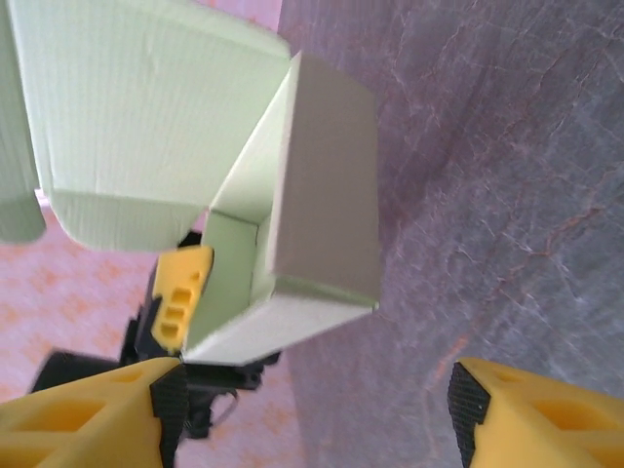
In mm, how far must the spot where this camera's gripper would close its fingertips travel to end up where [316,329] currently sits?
61

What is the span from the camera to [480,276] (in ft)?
0.694

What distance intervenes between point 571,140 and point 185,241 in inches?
9.48

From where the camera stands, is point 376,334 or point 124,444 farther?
point 376,334

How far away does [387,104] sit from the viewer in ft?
0.949

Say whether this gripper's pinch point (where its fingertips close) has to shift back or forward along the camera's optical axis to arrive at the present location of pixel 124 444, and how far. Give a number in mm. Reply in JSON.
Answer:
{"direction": "back", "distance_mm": 28}

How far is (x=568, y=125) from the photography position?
0.154 m

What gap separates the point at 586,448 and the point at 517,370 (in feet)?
0.085

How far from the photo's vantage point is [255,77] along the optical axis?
167 millimetres

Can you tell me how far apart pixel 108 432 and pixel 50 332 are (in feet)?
2.809

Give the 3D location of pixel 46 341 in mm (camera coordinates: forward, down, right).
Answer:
(733, 216, -524)

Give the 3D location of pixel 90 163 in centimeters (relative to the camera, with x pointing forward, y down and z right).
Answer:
(20.9, -3.7, -12.5)

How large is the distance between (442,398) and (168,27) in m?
0.263

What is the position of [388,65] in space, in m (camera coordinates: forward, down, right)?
(0.282, -0.123, 0.054)

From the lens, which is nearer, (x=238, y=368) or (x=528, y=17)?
(x=528, y=17)

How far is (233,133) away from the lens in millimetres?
199

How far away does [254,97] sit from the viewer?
0.178 meters

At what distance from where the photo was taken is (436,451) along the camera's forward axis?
270mm

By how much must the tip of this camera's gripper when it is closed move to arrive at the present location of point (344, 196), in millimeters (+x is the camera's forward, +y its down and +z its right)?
(44, -48, 10)

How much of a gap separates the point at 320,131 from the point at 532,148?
0.100 m

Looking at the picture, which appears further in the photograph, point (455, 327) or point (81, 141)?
point (455, 327)

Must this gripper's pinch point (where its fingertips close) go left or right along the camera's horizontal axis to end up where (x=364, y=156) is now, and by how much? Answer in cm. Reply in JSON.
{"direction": "right", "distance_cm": 1.9}

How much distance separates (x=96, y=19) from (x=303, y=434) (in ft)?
2.279

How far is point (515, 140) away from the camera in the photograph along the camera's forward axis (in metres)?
0.180

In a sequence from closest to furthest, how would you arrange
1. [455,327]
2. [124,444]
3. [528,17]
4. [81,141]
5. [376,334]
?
[124,444]
[528,17]
[81,141]
[455,327]
[376,334]

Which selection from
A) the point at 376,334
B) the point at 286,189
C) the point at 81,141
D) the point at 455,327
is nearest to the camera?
the point at 286,189

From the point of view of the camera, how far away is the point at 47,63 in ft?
0.503
